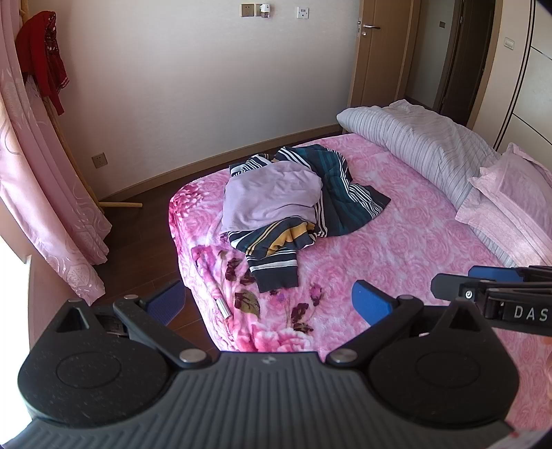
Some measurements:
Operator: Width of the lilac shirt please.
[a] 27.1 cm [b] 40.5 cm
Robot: [a] 27.1 cm
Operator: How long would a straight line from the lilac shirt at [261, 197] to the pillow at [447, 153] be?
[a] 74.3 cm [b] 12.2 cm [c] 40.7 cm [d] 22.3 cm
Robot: [a] 74.3 cm
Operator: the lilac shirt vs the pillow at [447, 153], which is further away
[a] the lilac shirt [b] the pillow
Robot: [b] the pillow
